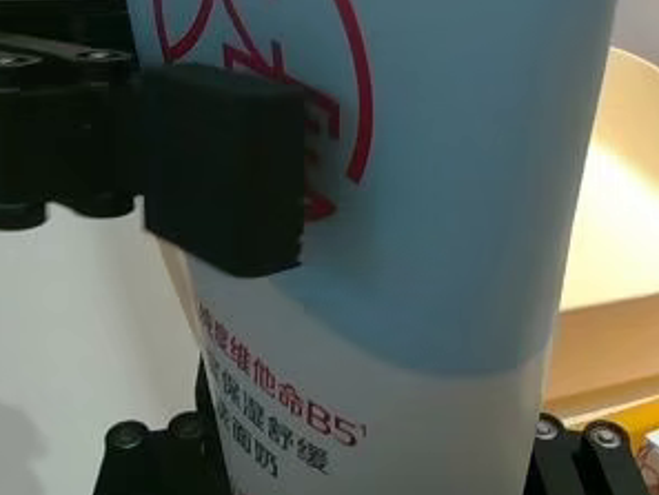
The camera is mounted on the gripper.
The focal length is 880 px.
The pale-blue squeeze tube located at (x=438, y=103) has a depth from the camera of 3.2 inches.
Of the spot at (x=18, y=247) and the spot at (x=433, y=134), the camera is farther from the spot at (x=18, y=247).
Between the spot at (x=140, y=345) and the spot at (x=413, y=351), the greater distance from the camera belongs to the spot at (x=140, y=345).
